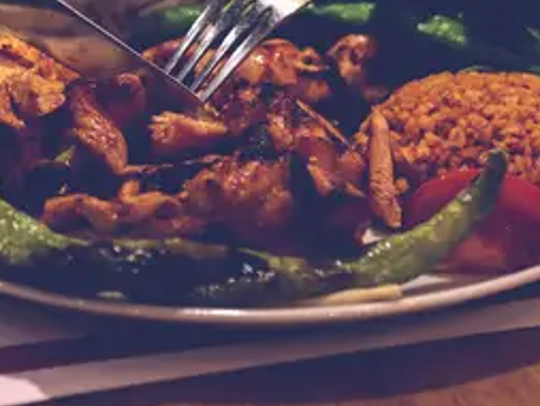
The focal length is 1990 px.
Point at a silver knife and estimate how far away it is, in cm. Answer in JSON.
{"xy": [41, 13], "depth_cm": 69.3}
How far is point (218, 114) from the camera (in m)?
0.630
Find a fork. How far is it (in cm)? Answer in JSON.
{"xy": [259, 13], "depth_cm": 65.9}
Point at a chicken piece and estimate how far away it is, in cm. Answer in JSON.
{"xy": [383, 172], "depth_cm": 60.0}
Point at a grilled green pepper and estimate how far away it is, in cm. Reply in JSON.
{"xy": [169, 261], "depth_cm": 54.5}
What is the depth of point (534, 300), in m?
0.570
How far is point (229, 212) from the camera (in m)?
0.568
